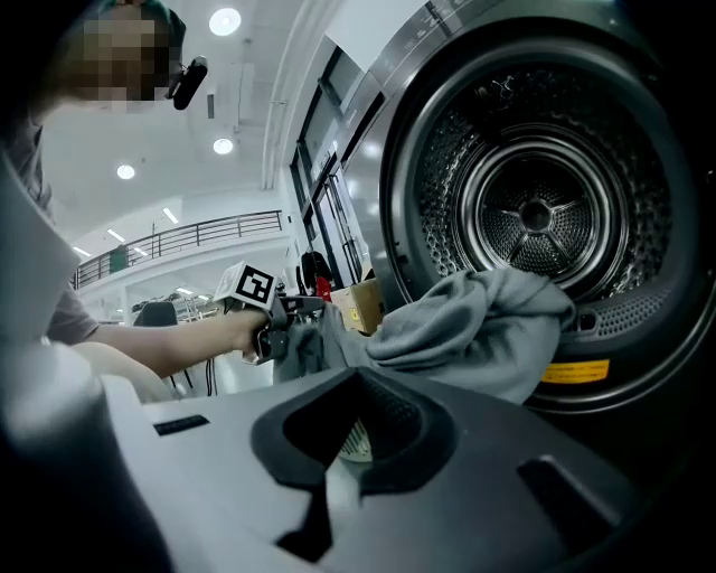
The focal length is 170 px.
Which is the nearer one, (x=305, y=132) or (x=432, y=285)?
(x=432, y=285)

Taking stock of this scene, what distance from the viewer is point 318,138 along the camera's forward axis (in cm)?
285.8

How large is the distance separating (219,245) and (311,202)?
3.01 m

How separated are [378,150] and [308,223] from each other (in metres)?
4.29

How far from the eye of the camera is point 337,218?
274.4 centimetres

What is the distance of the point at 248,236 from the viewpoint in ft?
14.18

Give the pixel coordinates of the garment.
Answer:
(482, 325)

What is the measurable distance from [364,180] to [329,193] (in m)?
2.90

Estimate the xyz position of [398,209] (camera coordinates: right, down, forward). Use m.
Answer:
(0.068, -0.124, 0.266)

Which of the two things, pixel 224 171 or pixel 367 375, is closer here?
pixel 367 375

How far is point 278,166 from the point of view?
4.37 m

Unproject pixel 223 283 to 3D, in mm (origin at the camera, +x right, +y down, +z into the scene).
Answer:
(-219, 0, 233)

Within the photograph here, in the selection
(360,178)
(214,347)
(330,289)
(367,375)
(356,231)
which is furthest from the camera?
(330,289)

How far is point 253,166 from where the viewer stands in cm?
422.7

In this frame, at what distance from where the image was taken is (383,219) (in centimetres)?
28.8

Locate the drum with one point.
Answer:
[537,212]

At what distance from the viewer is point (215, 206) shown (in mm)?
4074

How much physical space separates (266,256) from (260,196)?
2.21 m

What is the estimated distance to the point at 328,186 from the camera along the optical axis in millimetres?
2773
